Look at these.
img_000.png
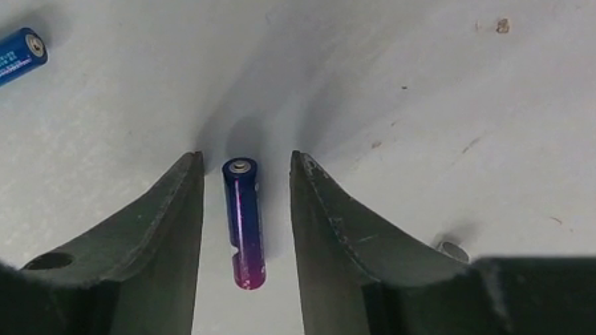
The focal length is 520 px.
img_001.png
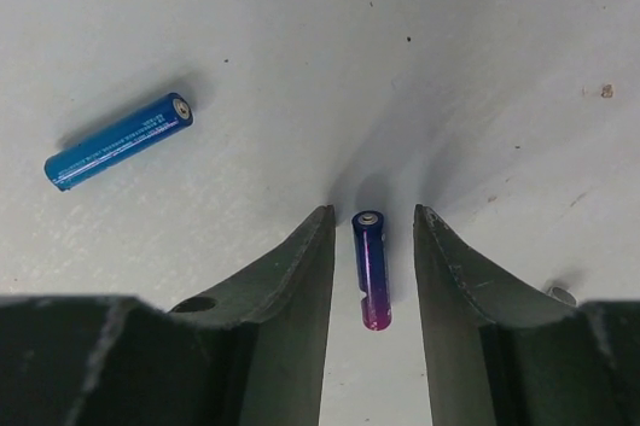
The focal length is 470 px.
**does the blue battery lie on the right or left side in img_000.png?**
Left

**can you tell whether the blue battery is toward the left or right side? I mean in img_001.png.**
Left

